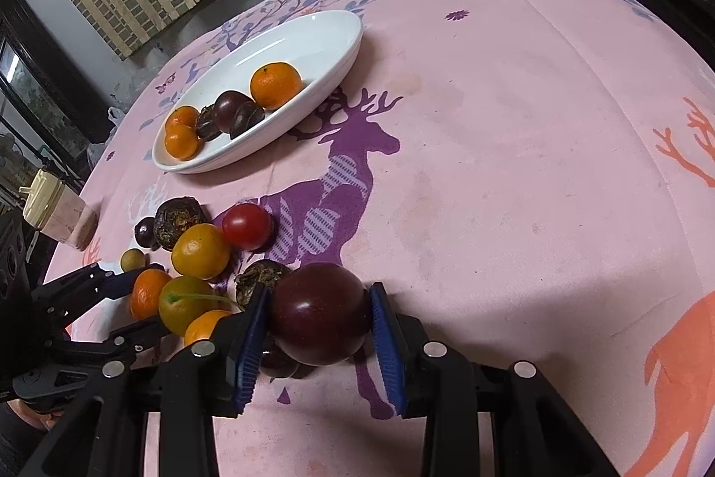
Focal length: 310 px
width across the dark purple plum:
37 mm
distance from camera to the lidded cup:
318 mm
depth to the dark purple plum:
102 mm
